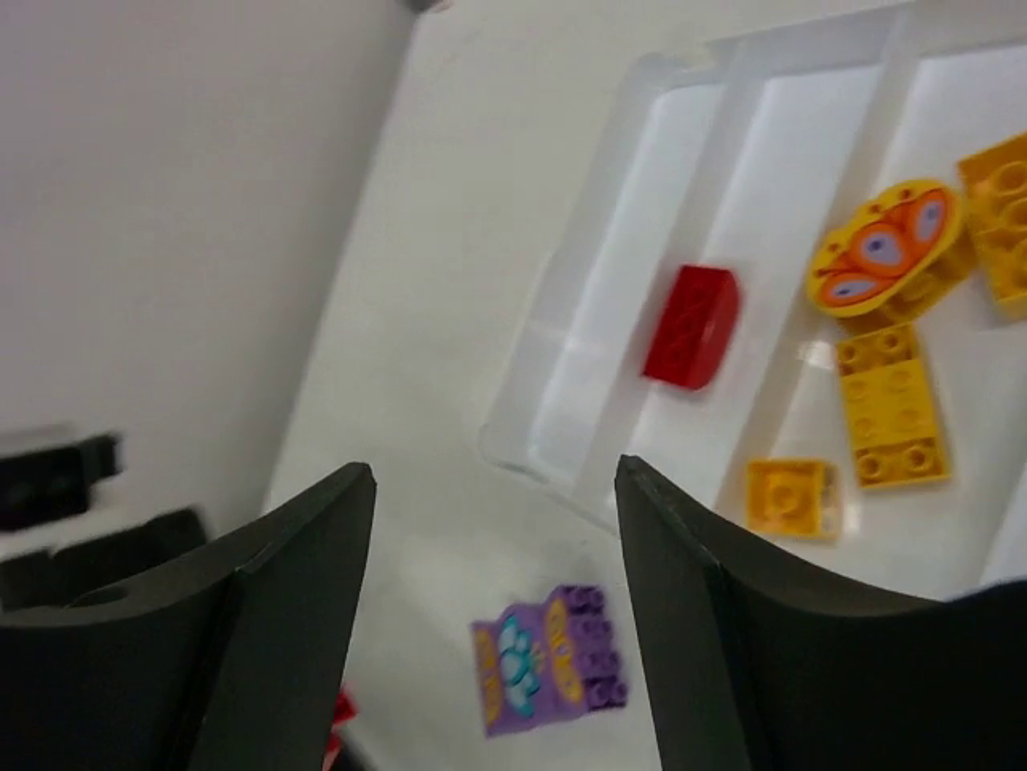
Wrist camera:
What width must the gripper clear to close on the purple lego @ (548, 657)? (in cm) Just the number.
5.8
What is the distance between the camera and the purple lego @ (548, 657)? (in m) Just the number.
0.329
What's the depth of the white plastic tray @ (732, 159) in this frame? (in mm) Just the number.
348
